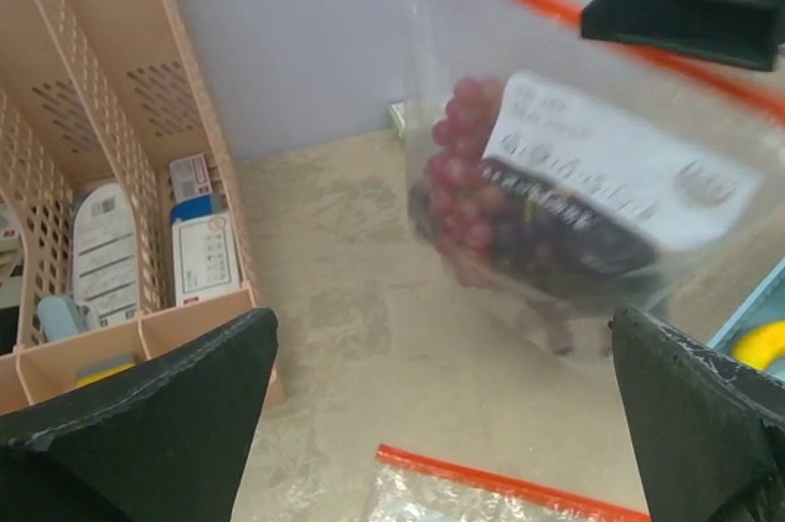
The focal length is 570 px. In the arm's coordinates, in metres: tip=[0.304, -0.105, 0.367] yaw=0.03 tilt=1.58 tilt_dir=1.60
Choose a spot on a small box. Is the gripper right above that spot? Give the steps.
Small box: at (207, 273)
Going straight down, the gripper lands: below the picture
Offset right in the picture ~ -0.213 m
Offset up in the picture ~ 0.234 m
Picture right, in the arm's axes = (cos(yaw), sin(yaw)) = (cos(0.03), sin(0.03)) = (1.000, 0.030)
Picture up, in the arm's axes = (-sin(yaw), cos(yaw)) = (-0.030, 1.000)
Move = offset right * picture right + offset up * picture up = -0.213 * (1.000, 0.030) + 0.234 * (-0.030, 1.000) = (-0.220, 0.228) m
Target = tip + move = (0.304, -0.105) + (-0.220, 0.228) = (0.084, 0.123) m
Distance to move = sqrt((-0.220)**2 + 0.228**2) = 0.317 m
Lined up (within 0.02 m)? 0.317 >= 0.02, so no
